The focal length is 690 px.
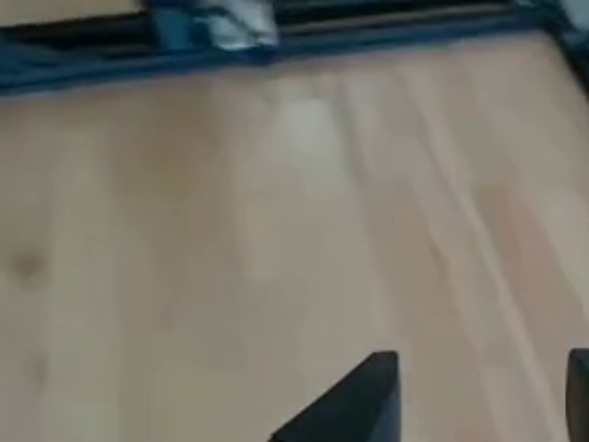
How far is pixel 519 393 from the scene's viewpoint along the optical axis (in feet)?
1.463

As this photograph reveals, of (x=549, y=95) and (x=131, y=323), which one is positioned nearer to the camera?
(x=131, y=323)

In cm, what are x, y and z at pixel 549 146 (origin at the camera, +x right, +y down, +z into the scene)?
(22.7, -6.7, 59.4)

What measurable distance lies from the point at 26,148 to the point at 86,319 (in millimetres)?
194

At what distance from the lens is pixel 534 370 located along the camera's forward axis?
456 mm

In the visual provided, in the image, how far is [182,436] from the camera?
0.455m

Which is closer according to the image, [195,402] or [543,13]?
[195,402]

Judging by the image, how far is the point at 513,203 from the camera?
0.554 meters

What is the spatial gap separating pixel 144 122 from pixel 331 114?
6.54 inches

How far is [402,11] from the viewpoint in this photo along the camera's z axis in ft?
2.335

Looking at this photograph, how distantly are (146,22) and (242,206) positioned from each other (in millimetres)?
236

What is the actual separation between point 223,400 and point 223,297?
0.270 ft

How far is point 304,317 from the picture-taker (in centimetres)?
50.3

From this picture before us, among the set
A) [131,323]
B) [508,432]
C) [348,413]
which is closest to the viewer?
[348,413]

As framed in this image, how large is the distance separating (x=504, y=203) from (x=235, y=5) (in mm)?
319

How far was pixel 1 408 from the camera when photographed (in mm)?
482

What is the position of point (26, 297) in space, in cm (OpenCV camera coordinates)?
(-19.1, 5.7, 53.8)

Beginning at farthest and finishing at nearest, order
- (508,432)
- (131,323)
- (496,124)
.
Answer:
(496,124) > (131,323) > (508,432)

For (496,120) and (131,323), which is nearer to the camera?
(131,323)

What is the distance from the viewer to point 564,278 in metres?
0.502

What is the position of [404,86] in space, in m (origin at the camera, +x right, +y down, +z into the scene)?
(0.106, -0.127, 0.658)

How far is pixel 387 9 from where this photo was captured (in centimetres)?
71.3

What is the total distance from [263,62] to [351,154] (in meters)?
0.148
